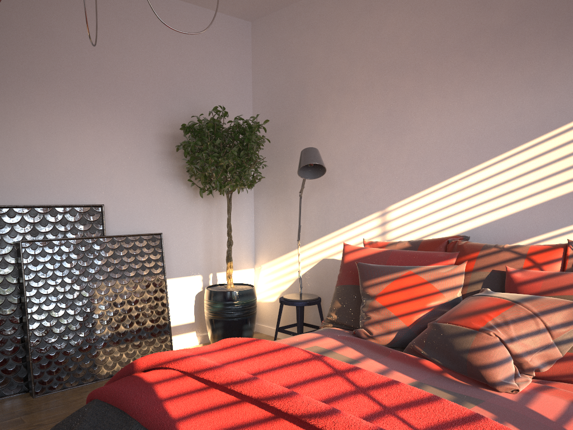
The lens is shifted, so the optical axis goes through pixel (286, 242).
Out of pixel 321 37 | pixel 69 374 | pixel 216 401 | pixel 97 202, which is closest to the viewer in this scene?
pixel 216 401

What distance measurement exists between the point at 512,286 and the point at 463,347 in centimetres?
61

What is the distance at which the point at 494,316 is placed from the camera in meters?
2.08

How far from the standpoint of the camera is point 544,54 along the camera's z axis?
277 cm

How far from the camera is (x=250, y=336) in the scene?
4.09 metres

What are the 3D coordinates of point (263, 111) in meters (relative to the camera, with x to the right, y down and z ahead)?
(-0.21, -1.20, 4.54)

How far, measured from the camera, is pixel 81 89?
141 inches

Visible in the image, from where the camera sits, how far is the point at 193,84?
4.22 meters

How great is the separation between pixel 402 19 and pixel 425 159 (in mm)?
989

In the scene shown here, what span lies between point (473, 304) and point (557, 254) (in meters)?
0.69

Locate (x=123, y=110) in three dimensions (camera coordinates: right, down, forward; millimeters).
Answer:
(-1250, -1017, 3810)

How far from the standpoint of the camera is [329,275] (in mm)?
4066

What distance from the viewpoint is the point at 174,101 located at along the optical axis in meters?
4.10

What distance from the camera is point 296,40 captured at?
165 inches

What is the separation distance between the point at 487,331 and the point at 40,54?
329cm

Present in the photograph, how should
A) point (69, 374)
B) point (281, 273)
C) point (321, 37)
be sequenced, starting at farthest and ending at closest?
point (281, 273) → point (321, 37) → point (69, 374)

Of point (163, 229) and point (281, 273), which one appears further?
point (281, 273)

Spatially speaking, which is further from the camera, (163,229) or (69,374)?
(163,229)

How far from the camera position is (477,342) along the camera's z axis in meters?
2.01

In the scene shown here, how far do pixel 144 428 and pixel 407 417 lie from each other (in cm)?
90

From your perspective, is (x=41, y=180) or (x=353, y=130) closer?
(x=41, y=180)

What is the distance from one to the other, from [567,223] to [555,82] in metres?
0.78

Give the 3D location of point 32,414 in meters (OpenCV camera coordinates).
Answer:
(-1.51, 1.02, 2.95)
